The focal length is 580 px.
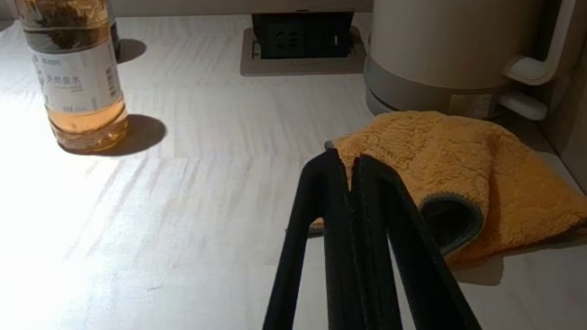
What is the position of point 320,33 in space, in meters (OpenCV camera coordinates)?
(0.030, -0.143, 0.646)

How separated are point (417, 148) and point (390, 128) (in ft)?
0.087

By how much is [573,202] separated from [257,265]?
22.0cm

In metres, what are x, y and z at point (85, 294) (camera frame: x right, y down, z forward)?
(-0.129, 0.081, 0.362)

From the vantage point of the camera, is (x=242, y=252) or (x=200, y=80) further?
(x=200, y=80)

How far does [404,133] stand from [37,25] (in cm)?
27.8

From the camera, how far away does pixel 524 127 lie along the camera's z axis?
0.508m

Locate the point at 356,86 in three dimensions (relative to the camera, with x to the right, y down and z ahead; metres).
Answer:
(0.063, -0.077, 0.585)

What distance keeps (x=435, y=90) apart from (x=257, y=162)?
6.17 inches

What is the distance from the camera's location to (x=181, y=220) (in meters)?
0.420

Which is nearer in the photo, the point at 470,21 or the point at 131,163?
the point at 470,21

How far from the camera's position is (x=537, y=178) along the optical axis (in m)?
0.404

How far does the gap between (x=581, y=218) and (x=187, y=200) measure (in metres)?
0.278

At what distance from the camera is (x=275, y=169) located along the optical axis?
472 mm

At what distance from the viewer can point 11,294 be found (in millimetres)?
363

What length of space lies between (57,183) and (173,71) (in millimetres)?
205

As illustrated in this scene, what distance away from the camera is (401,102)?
1.646 feet

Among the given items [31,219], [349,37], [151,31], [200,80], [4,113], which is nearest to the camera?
[31,219]

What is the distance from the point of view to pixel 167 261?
38.6 centimetres

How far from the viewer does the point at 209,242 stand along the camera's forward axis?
40.0 cm

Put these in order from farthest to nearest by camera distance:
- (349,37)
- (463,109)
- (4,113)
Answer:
(349,37) > (4,113) > (463,109)

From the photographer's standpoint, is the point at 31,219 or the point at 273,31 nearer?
the point at 31,219

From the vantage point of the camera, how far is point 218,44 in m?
0.677
